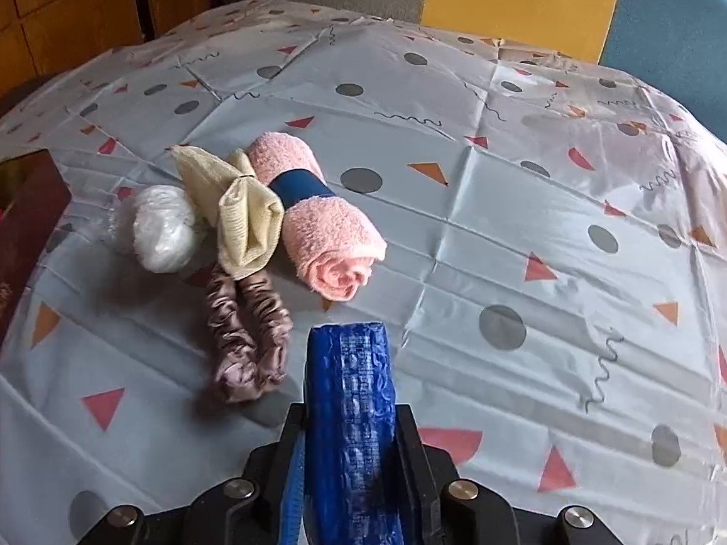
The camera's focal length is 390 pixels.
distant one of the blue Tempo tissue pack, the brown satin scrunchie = brown satin scrunchie
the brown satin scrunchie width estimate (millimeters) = 40
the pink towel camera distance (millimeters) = 191
